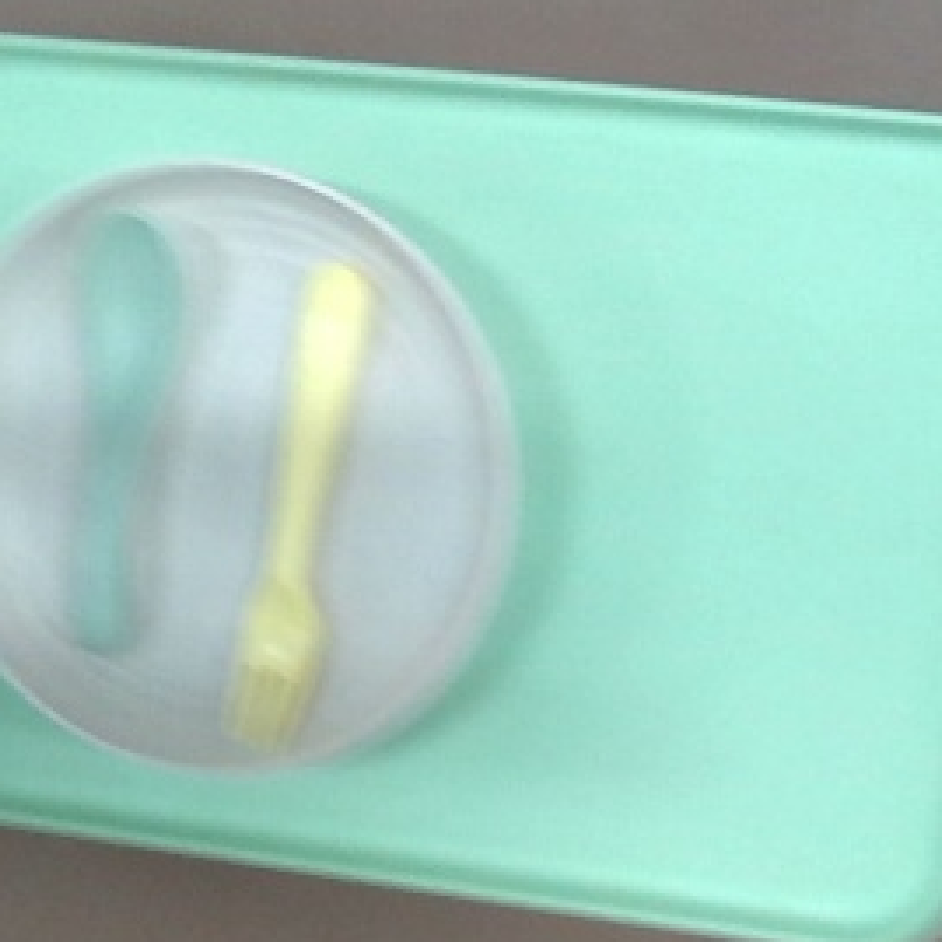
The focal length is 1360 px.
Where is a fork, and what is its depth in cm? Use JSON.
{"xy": [281, 635], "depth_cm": 45.0}
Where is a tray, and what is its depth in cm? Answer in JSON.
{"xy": [772, 320], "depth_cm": 42.3}
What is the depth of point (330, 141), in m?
0.432
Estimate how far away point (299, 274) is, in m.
0.439
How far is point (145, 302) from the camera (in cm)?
44.6
